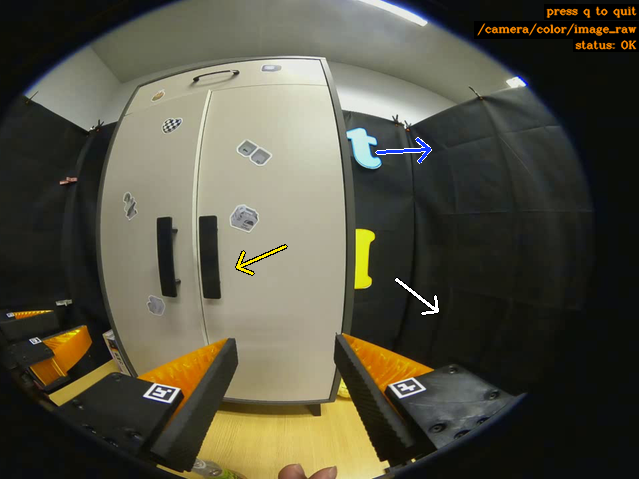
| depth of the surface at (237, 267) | 33 centimeters |
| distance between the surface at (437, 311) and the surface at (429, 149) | 96 centimeters |
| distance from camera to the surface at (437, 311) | 88 centimeters |
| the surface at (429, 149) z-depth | 100 centimeters |
